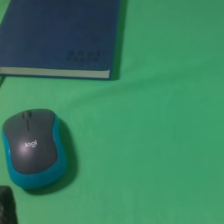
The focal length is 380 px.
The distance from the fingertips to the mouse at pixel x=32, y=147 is 279 mm.
